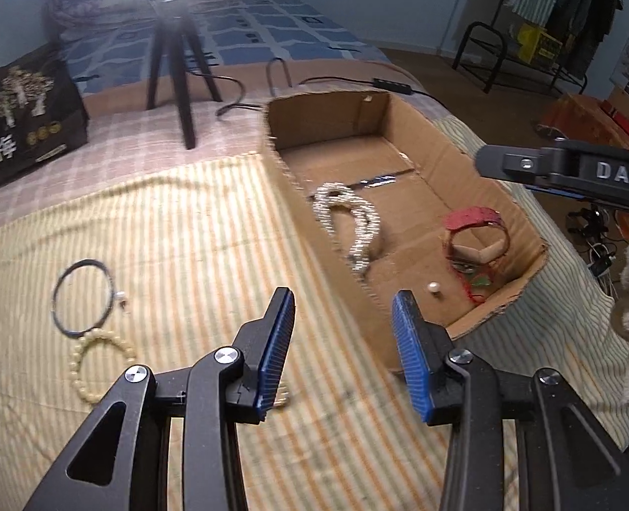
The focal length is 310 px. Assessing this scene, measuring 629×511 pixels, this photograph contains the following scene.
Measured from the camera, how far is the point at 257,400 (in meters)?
0.071

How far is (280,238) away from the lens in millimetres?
259

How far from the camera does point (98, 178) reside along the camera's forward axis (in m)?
0.273

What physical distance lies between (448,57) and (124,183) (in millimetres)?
2244

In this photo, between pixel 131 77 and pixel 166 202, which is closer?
pixel 166 202

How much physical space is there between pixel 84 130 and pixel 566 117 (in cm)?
179.4

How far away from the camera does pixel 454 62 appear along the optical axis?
1.514 meters

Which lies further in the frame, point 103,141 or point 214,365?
point 103,141

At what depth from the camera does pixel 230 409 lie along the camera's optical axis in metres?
0.068

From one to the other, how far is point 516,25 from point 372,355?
97.78 inches

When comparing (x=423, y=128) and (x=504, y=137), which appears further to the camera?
(x=504, y=137)

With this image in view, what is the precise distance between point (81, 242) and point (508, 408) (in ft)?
1.036

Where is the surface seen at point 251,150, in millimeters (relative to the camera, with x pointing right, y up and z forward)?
(-71, 114, 322)

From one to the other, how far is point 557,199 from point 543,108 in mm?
1179

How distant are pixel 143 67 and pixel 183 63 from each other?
31.7 cm

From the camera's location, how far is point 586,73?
157.3 cm

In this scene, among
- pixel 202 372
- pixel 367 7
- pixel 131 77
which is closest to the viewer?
pixel 202 372

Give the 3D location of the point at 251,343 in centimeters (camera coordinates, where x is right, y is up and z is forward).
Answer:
(-1.9, -2.6, 8.8)

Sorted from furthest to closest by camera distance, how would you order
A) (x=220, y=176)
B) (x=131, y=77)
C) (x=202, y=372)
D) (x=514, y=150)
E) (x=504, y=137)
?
(x=504, y=137) → (x=131, y=77) → (x=220, y=176) → (x=514, y=150) → (x=202, y=372)

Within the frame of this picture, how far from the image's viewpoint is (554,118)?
1101 mm

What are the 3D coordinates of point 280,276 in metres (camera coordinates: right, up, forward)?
(-0.026, -0.016, 0.239)

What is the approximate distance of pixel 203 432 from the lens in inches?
2.16

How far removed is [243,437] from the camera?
0.171m
